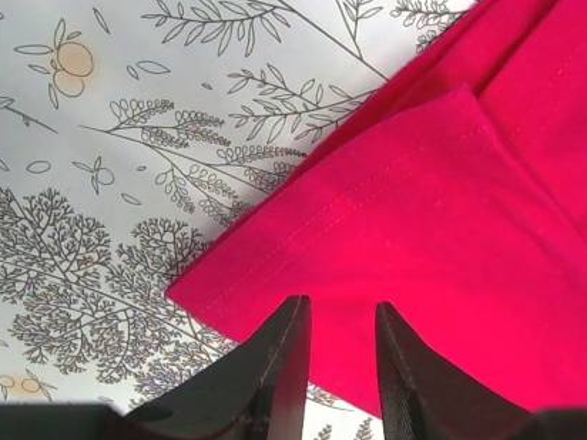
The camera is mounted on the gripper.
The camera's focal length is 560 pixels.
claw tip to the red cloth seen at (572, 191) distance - 9.6 centimetres
